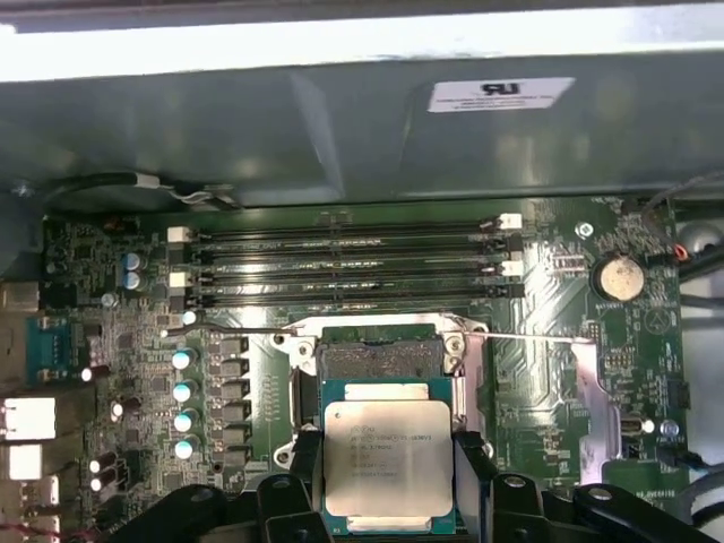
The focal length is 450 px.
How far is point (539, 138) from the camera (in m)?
0.135
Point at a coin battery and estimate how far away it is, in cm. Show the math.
Position in the image: (618, 276)
Edge pixels: (593, 278), (644, 278)
Apparent size = 644 − 593 = 51 px
Actual size ≈ 2.3 cm
Depth = focal length × actual size ÷ apparent size = 450 × 2.3 ÷ 51 = 20.3 cm
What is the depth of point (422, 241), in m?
0.211
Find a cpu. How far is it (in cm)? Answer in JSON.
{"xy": [388, 454], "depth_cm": 15.0}
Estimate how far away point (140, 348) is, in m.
0.214
